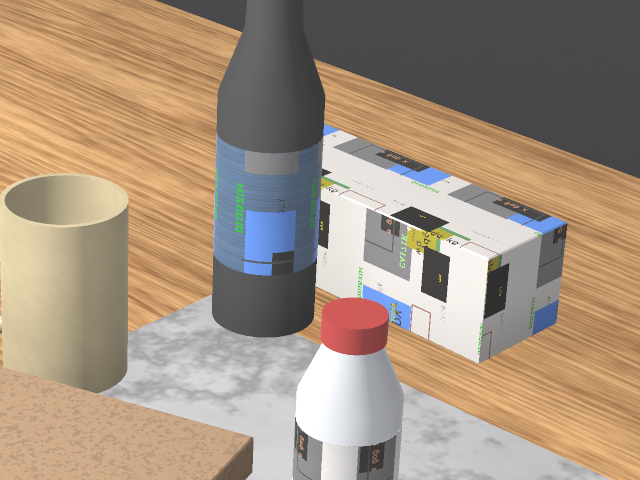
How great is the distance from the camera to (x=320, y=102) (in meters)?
1.09

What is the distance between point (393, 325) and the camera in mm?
1159

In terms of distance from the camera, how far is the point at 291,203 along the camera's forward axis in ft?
3.62

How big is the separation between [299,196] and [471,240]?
3.92 inches

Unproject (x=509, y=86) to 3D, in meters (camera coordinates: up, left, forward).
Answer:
(0.257, -0.317, 3.329)

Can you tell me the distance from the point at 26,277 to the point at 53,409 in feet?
0.24

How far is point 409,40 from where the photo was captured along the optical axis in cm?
350.7

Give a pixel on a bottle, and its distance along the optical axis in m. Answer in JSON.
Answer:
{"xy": [349, 399], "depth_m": 0.879}

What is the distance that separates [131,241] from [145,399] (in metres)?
0.19

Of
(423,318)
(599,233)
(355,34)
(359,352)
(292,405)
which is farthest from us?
(355,34)

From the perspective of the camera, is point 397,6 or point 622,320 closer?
point 622,320

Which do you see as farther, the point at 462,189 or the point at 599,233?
the point at 599,233

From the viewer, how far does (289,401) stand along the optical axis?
1.07 meters

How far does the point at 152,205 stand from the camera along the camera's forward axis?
4.237 feet

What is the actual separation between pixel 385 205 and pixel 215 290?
4.32 inches

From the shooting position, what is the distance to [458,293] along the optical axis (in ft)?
3.66

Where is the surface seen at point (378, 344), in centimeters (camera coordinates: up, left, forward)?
(-4.6, -2.6, 87.8)

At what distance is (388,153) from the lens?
1218mm
